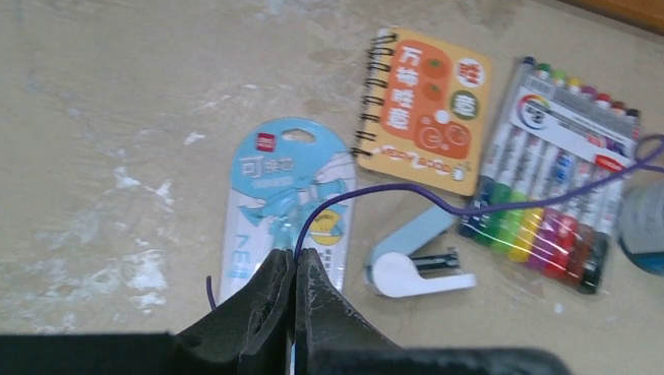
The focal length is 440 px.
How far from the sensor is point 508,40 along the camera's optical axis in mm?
326

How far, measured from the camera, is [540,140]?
29.9 cm

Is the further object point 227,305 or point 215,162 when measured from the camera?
point 215,162

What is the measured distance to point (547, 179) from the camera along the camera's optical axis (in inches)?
11.61

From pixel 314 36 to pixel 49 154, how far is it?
0.616ft

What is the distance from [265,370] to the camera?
60mm

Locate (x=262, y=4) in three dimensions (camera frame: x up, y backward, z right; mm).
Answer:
(128, -303, -49)

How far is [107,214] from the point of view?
26.0 cm

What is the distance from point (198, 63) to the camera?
0.288 meters

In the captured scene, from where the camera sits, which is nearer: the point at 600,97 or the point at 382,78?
the point at 382,78

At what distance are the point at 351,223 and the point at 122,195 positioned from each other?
0.468 feet

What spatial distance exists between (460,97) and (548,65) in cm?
7.6

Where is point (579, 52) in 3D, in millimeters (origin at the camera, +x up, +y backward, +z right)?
(102, -333, 187)

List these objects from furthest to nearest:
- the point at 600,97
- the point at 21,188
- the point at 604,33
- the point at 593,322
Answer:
the point at 604,33, the point at 600,97, the point at 593,322, the point at 21,188

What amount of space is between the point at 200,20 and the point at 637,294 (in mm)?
350

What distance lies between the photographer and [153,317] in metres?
0.252

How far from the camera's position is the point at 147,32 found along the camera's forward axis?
0.287m

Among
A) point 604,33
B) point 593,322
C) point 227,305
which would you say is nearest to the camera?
point 227,305

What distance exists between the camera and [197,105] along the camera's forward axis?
11.09 inches

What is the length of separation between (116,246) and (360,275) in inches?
5.87

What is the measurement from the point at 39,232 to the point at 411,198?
0.230m

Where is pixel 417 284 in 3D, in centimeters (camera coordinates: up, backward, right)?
(-5.5, -25.2, 4.9)

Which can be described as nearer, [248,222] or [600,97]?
[248,222]
